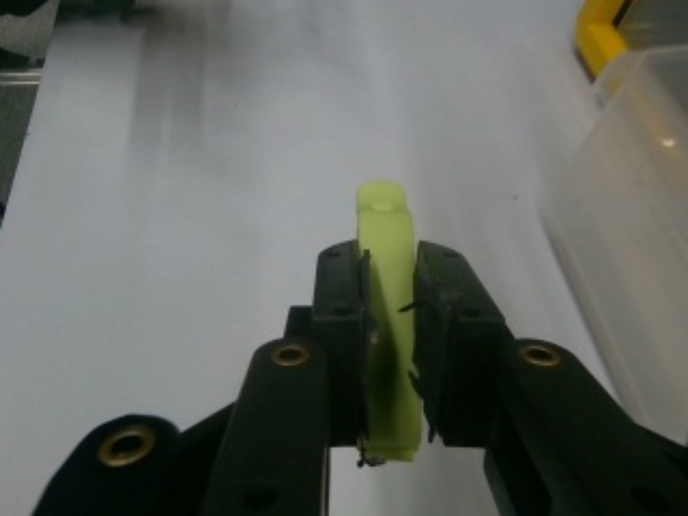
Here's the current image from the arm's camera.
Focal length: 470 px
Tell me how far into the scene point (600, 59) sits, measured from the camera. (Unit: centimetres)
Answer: Maybe 28.6 cm.
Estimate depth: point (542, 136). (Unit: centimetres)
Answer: About 27.4 cm.
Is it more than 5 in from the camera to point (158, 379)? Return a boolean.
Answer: True
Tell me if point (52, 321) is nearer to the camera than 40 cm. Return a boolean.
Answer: True
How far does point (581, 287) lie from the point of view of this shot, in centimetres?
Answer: Somewhere near 22.3 cm.
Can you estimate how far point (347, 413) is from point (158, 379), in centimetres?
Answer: I get 14.4 cm.
